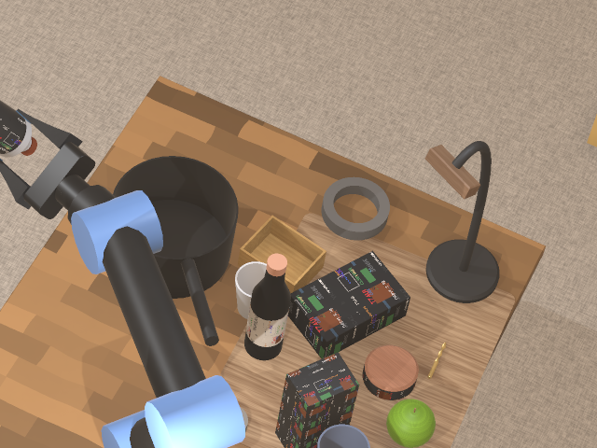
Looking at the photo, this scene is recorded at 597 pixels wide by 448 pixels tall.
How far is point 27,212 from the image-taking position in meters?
4.537

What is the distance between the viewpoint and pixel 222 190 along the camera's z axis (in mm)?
3569

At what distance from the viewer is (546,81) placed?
192.17 inches

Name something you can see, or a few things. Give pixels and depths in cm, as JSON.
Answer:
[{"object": "tray", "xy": [287, 245], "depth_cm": 362.0}, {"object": "pot", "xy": [188, 226], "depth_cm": 362.1}]

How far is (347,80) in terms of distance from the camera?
4824 mm

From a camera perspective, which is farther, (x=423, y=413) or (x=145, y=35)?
(x=145, y=35)

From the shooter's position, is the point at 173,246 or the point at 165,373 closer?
the point at 165,373

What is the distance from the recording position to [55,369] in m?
3.445

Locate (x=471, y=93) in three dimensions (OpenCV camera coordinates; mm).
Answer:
(375, -282, 4839)

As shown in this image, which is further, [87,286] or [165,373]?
[87,286]

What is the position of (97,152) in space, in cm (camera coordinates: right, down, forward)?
(-41.8, -14.8, 464.2)

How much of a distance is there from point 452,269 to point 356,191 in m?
0.215

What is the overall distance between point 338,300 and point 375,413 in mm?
188

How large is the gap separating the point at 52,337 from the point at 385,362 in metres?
0.520

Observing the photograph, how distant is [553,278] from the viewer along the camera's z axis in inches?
180.28

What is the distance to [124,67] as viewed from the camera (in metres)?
4.780

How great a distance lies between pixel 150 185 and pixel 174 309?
600 mm

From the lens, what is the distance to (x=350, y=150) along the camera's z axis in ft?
15.468
